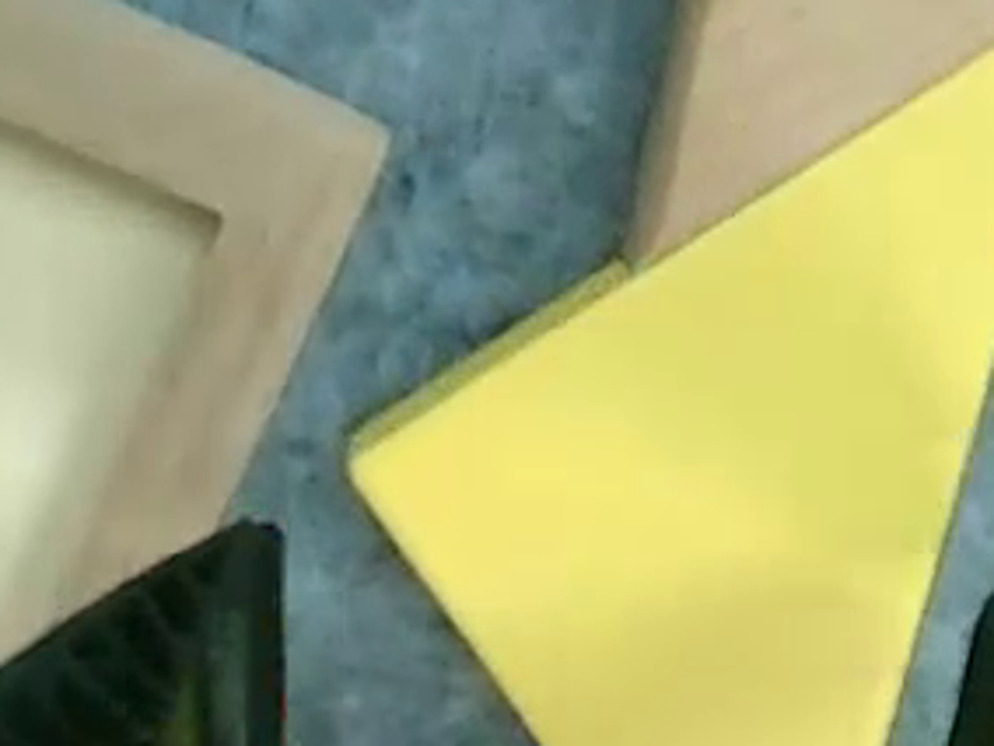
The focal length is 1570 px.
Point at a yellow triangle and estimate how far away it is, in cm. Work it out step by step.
Pixel: (673, 502)
Endpoints: (438, 386), (942, 530)
Size in the image = √((942 − 438)² + (530 − 386)²) = 524 px
Actual size ≈ 4.5 cm
Depth = focal length × actual size ÷ size in the image = 1570 × 4.5 ÷ 524 = 13.5 cm
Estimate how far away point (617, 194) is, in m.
0.136
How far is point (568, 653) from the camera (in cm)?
13.9
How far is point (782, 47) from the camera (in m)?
0.124
